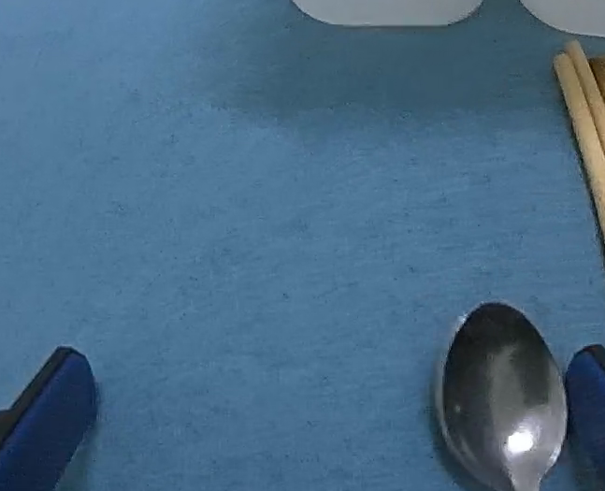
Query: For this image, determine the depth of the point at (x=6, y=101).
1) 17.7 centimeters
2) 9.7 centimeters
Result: 1
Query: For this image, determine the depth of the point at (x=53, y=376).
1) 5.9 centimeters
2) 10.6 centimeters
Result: 2
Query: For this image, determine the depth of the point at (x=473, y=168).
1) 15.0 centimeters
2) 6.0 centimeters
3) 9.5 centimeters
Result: 1
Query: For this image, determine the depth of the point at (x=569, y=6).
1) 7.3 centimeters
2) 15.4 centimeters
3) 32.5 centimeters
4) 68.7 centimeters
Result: 2
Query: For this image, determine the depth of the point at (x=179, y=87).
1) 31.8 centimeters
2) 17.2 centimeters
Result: 2
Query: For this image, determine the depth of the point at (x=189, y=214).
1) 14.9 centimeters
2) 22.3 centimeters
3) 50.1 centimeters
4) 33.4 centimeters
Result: 1
